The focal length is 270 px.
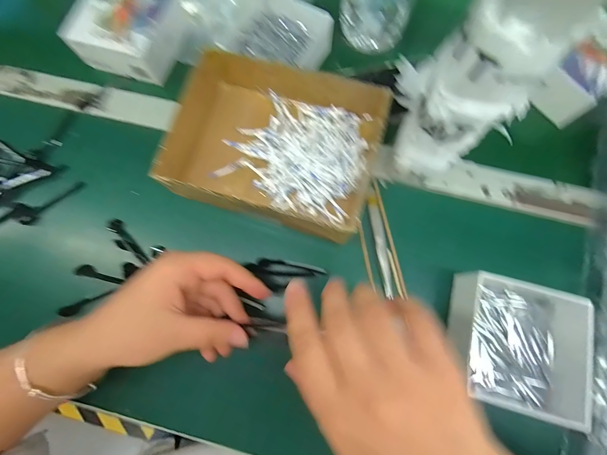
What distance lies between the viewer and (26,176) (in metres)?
0.31

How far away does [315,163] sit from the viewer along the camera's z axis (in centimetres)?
29.4

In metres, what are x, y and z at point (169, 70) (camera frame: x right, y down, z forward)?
(-0.177, -0.207, 0.362)

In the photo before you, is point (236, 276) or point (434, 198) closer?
point (236, 276)

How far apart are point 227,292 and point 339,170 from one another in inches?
6.67

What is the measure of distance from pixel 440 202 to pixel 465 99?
0.21m

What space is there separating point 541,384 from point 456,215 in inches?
7.62

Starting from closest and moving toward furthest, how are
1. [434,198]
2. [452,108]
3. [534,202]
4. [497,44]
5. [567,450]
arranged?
[497,44] → [452,108] → [567,450] → [534,202] → [434,198]

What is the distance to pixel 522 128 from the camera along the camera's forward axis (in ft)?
1.27

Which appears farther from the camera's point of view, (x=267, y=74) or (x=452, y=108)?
(x=267, y=74)

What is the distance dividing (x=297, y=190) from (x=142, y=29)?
0.26 metres

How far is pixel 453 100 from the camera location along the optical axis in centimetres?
18.2

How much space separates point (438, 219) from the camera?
37.1cm

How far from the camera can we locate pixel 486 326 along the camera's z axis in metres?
0.27

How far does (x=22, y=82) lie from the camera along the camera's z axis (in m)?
0.35

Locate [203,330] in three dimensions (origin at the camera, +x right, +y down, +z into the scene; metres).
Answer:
(-0.073, 0.075, 0.200)

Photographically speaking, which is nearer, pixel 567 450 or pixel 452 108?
pixel 452 108

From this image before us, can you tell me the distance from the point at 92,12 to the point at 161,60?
84 millimetres

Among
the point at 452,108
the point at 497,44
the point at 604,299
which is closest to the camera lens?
the point at 497,44

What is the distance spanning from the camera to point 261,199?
0.993ft

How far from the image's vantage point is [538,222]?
0.984 ft

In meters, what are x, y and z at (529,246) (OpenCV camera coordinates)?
(0.250, 0.021, 0.302)

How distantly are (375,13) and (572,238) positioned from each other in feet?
1.06
